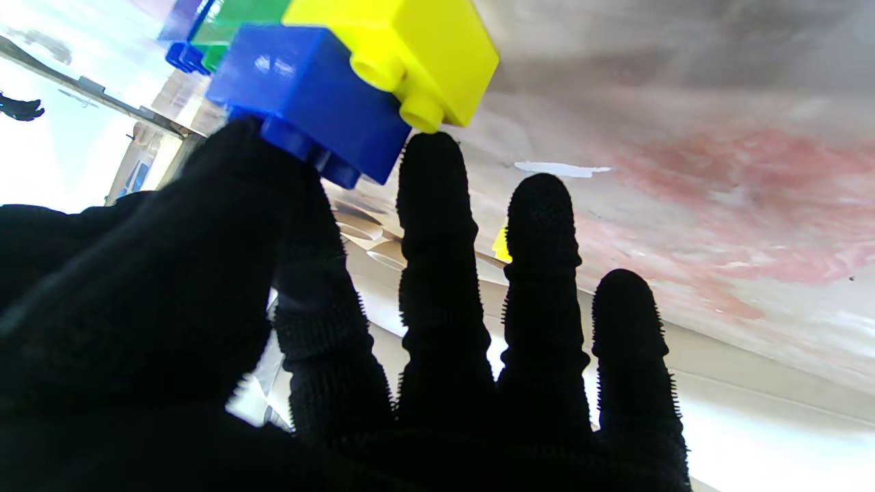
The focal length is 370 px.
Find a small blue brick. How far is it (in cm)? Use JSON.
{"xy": [287, 80], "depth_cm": 7.7}
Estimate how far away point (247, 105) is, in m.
0.08
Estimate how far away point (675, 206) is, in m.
0.13
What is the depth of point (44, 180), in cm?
203.1
